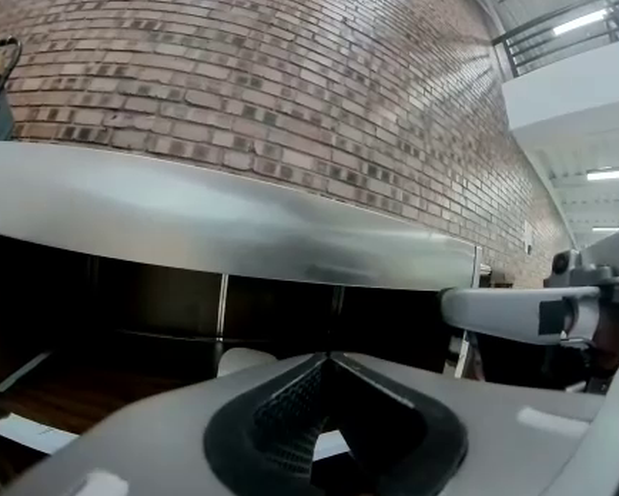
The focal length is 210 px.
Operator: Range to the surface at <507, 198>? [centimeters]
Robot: ~140.1 cm.
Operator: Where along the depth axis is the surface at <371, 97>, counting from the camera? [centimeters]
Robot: ~84.2 cm.
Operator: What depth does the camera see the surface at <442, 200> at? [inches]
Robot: ~40.5 in.
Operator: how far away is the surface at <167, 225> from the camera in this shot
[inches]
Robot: ~5.8 in.
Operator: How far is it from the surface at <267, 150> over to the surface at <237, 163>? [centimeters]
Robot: ~11.0 cm.
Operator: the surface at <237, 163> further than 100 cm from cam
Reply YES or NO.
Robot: NO.
